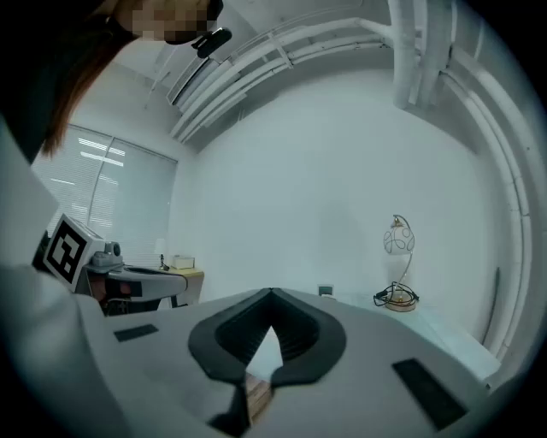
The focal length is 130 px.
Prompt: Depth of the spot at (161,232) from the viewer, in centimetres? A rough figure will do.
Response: 142 centimetres

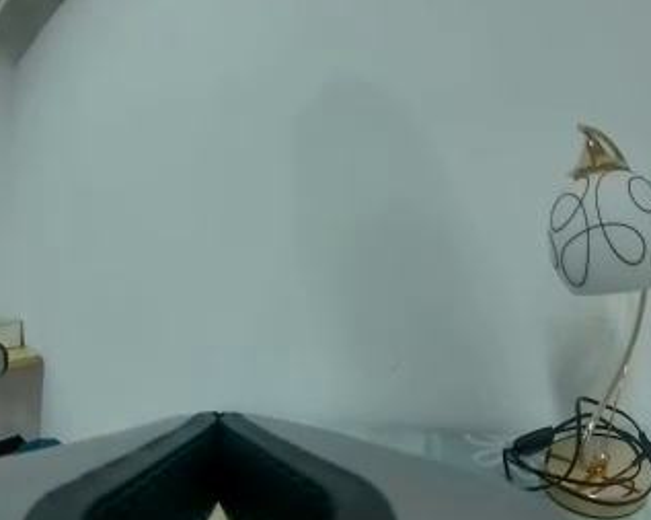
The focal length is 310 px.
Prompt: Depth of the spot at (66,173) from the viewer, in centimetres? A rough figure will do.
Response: 86 centimetres

